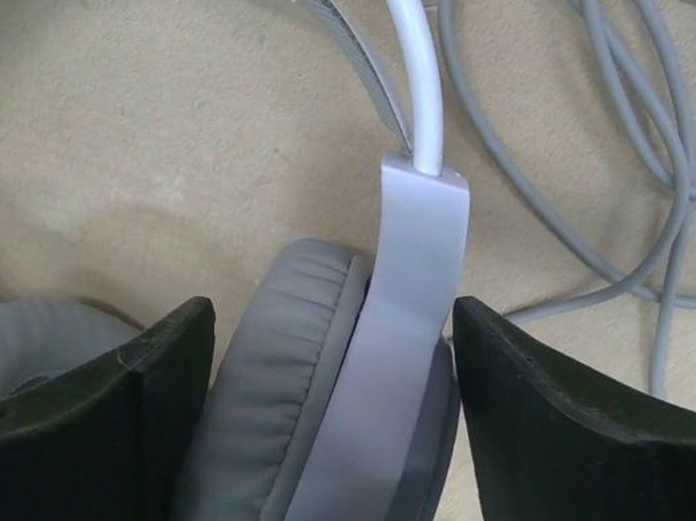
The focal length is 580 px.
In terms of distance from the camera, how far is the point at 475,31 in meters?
0.158

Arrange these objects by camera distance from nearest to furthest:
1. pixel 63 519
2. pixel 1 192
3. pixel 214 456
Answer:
pixel 63 519 → pixel 214 456 → pixel 1 192

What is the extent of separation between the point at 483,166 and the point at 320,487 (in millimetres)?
108

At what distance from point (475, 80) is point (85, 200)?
0.420 ft

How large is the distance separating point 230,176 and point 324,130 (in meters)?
0.033

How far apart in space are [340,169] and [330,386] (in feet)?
0.266

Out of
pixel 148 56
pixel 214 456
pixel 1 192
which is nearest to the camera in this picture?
pixel 214 456

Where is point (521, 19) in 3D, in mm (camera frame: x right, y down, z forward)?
(47, -66, 156)

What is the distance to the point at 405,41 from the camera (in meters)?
0.111

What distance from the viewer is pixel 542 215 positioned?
0.180 metres

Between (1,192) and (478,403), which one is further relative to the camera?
(1,192)

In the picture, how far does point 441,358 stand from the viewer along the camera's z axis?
0.128 m

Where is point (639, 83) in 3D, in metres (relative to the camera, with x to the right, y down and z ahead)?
(0.081, -0.050, 0.160)

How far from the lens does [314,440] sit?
0.364 feet

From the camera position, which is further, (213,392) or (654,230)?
(654,230)

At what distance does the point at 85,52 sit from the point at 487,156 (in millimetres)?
123

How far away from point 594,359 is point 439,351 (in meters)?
0.098

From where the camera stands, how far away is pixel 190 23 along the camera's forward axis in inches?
6.36

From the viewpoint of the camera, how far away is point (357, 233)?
18.6cm

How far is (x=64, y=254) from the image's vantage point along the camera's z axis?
0.643ft

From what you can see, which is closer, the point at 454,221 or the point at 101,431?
the point at 101,431

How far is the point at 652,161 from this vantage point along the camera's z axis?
169 mm

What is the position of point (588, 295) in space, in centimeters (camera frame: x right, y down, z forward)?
(7.9, 1.1, 19.0)
